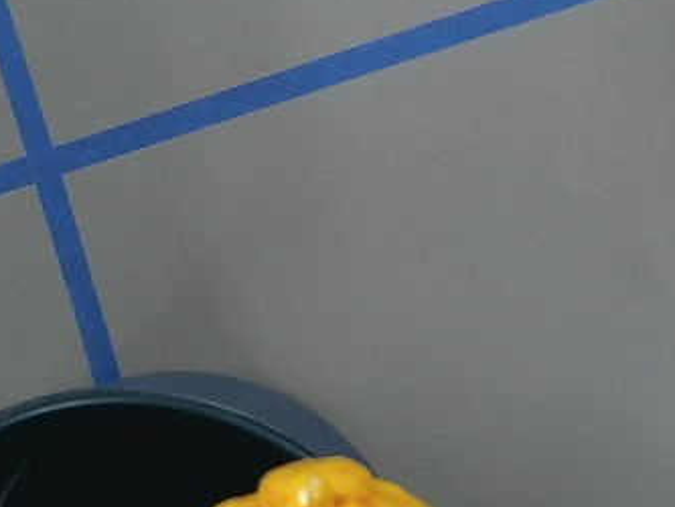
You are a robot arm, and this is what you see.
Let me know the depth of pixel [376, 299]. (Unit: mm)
323 mm.
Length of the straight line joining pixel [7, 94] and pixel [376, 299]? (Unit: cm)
14.9 cm.
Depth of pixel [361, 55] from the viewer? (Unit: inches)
12.7 in.
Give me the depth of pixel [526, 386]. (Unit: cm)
32.2 cm.
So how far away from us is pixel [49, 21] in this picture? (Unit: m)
0.324 m.
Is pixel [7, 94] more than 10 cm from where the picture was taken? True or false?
True.
